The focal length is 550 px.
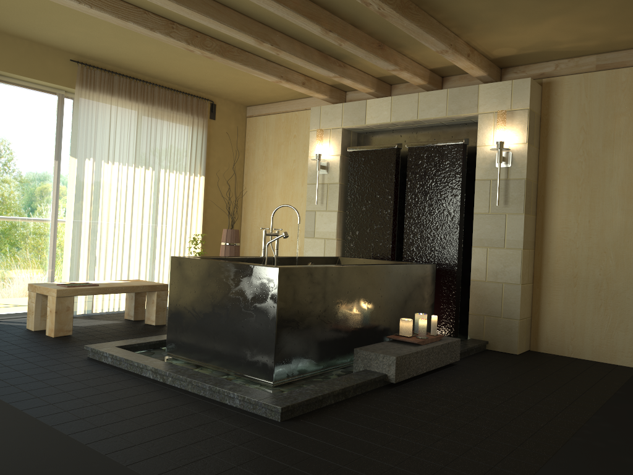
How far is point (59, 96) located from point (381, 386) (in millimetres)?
4387

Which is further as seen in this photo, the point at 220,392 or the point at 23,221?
the point at 23,221

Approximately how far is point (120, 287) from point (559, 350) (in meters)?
3.98

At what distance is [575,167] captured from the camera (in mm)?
4848

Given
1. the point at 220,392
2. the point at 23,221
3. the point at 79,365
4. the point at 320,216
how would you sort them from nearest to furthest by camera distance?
the point at 220,392
the point at 79,365
the point at 23,221
the point at 320,216

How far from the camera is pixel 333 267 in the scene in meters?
3.77

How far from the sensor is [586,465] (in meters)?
2.43

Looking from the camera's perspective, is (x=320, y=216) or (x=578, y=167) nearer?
(x=578, y=167)

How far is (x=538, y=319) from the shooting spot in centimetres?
499

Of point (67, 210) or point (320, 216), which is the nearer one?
point (67, 210)

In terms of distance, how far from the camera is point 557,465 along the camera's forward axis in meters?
2.41

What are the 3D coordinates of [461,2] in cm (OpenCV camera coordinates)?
(103, -161, 390)

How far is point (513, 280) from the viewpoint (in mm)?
4823

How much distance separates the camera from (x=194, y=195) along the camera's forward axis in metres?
6.75

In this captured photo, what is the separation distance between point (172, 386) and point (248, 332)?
0.55 metres

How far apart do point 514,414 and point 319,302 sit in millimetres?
1353

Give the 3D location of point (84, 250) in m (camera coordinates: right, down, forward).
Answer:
(-2.40, 0.22, 5.67)

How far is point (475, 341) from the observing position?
4.91 meters

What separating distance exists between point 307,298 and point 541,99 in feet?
10.1

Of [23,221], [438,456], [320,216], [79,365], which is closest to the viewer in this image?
[438,456]

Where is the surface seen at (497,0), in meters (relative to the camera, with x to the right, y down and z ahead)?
(1.26, -1.60, 3.83)

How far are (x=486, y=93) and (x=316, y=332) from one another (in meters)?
2.85

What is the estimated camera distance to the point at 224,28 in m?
4.23
